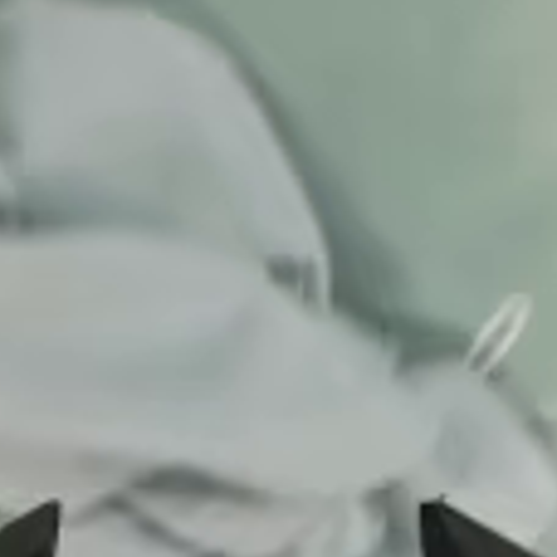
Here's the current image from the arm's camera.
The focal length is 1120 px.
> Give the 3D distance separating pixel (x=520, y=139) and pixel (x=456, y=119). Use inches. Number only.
0.6
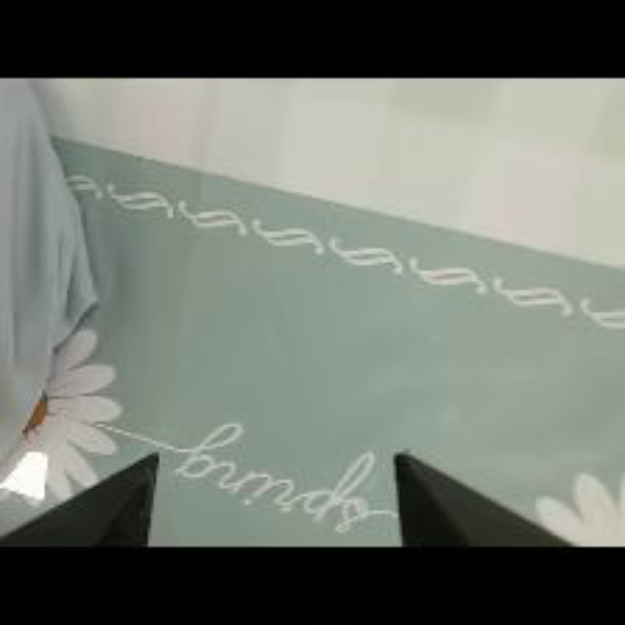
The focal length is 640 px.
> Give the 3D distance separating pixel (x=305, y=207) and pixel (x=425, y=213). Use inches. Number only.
2.0
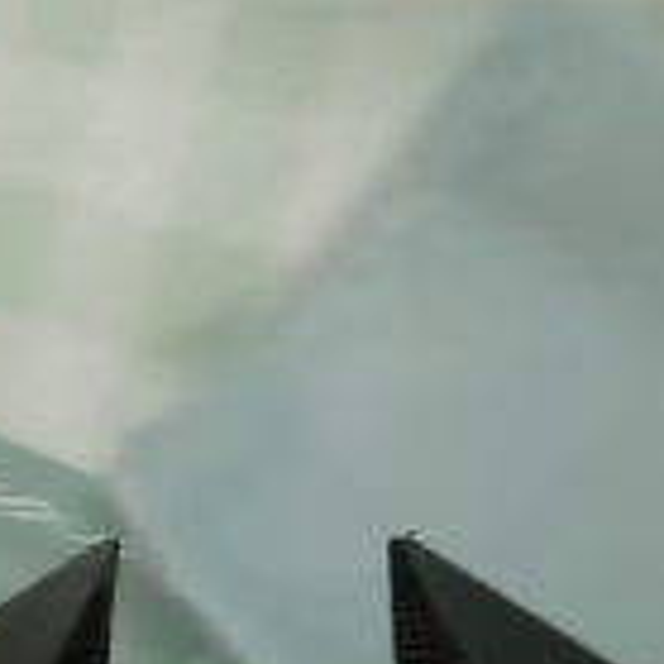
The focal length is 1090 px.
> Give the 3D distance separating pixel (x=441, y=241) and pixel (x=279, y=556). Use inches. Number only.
3.7
